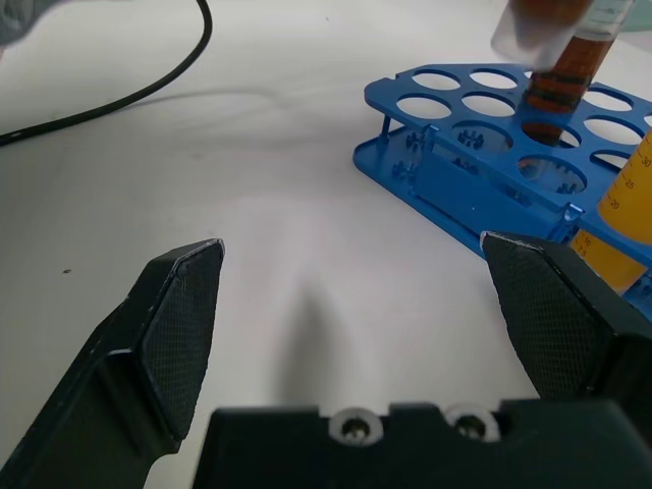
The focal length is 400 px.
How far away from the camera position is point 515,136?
0.614 feet

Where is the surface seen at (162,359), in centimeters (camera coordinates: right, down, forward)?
(-2.6, 1.9, 6.6)

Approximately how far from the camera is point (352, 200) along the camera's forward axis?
0.680ft

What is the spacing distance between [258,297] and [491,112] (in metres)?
0.176

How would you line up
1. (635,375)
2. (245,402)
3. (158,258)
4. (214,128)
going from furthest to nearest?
(214,128)
(245,402)
(158,258)
(635,375)

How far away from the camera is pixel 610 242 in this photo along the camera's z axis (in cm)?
14.1

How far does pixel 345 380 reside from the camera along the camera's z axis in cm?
13.7

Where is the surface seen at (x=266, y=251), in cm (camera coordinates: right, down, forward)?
(-2.3, 0.3, 17.5)

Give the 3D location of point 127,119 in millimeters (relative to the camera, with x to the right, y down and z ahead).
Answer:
(-115, -74, 240)

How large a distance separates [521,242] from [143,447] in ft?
0.268

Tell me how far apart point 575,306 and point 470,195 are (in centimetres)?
12.4

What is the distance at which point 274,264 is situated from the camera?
17.0 centimetres

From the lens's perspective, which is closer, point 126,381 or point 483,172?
point 126,381

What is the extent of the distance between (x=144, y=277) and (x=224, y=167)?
149mm

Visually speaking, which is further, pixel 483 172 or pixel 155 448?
pixel 483 172

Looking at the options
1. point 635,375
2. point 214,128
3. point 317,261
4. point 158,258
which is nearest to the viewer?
point 635,375

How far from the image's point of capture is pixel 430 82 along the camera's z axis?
0.888 feet

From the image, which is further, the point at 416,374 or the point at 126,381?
the point at 416,374

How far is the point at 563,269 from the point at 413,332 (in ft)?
0.280

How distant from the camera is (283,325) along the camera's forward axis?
150 millimetres

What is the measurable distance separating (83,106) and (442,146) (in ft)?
0.706

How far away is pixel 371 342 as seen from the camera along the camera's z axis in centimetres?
14.8

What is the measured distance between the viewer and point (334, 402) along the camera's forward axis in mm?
131
